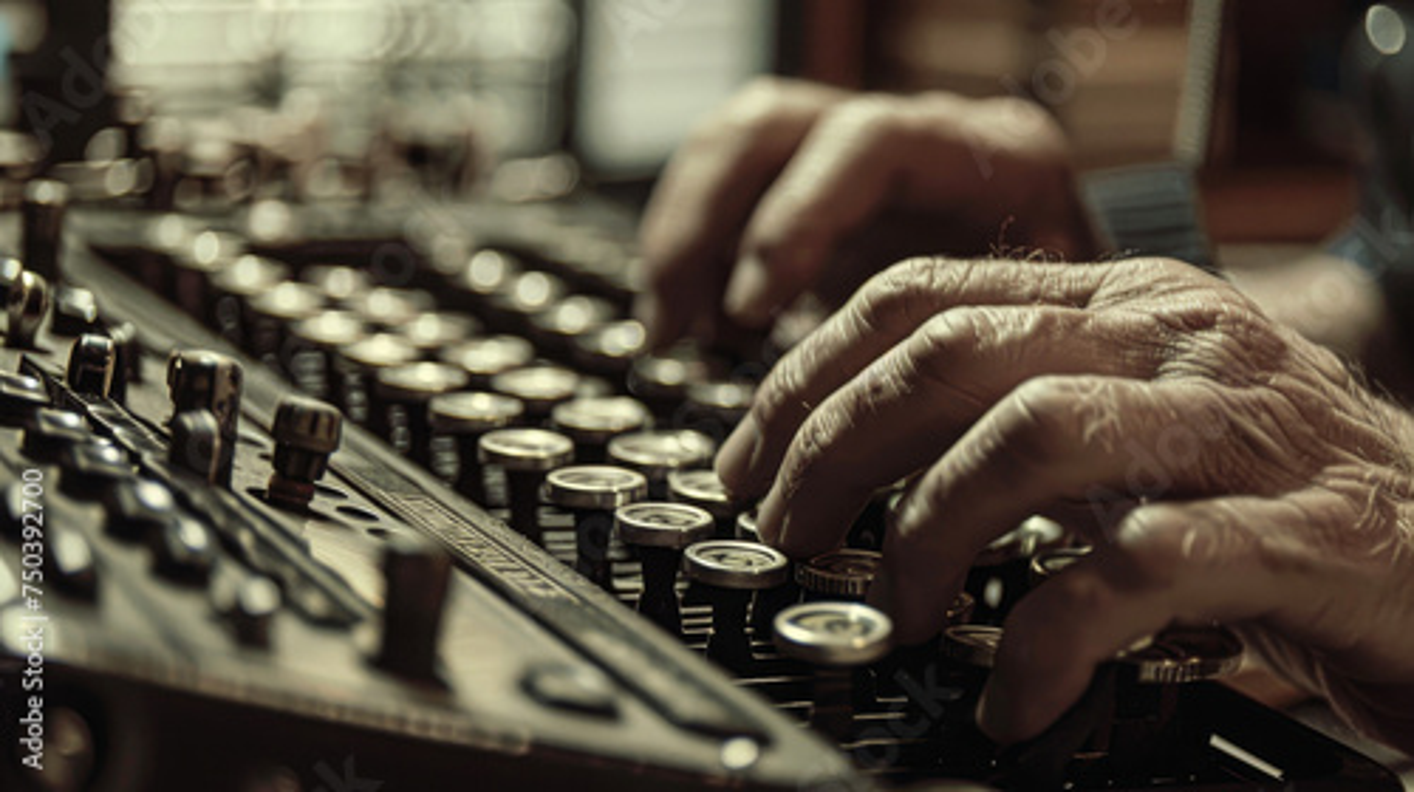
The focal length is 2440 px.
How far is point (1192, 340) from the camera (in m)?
0.352
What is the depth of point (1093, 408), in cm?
32.1
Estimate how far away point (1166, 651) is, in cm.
32.9
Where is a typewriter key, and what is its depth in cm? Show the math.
Pixel: (663, 552)
Endpoints: (660, 504), (668, 632)
Apparent size = sqrt((668 - 660)^2 + (632 - 504)^2) = 128 px
Real size ≈ 1.9 cm
Distance = focal length * real size / apparent size = 2440 * 1.9 / 128 = 36.2 cm
